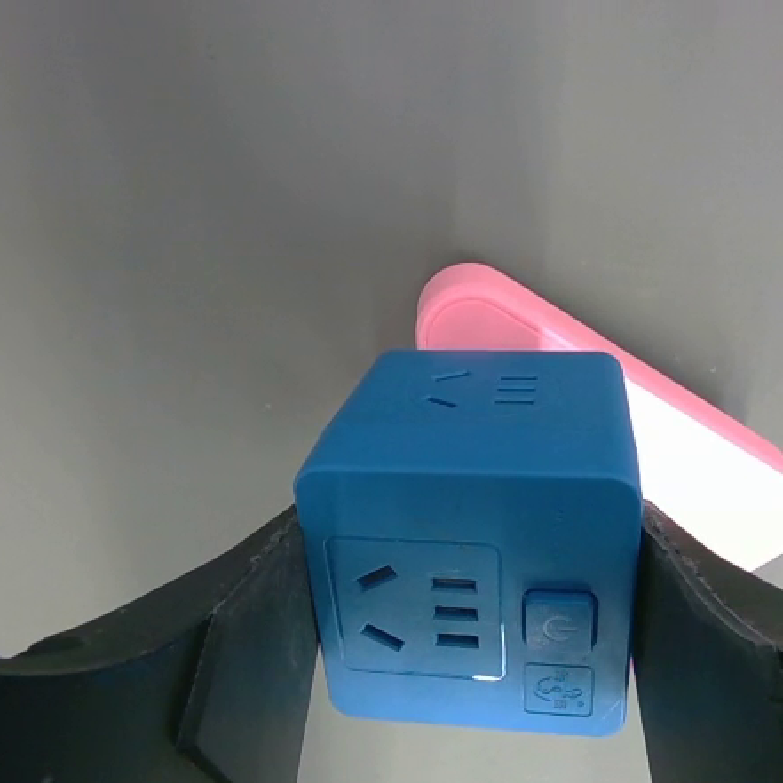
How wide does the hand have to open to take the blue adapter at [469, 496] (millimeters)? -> 55 mm or so.
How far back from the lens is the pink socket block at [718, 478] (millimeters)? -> It's 204 mm away.
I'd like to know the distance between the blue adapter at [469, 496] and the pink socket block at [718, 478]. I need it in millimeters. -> Roughly 119 mm in a straight line.
